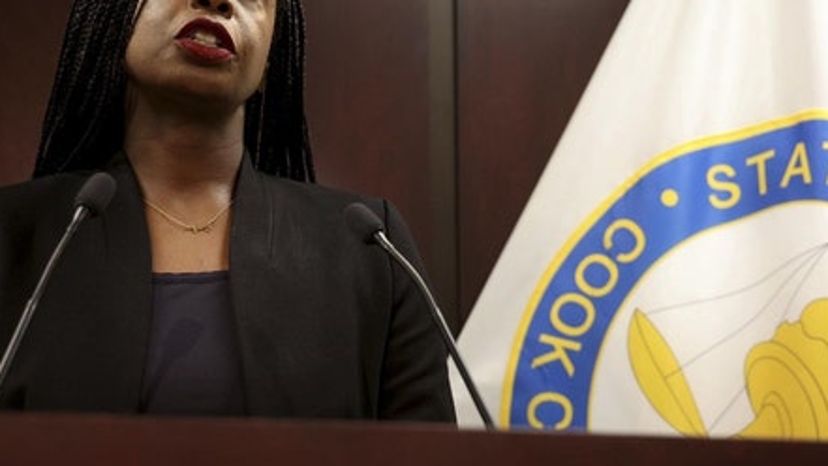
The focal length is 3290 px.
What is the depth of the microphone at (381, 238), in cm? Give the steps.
Edge pixels: (349, 204), (496, 427)
Actual size parallel to the image plane: about 23.1 cm
Apparent size = sqrt((496 - 349)^2 + (427 - 204)^2) = 267 px
Depth = focal length * actual size / apparent size = 3290 * 23.1 / 267 = 284.6 cm
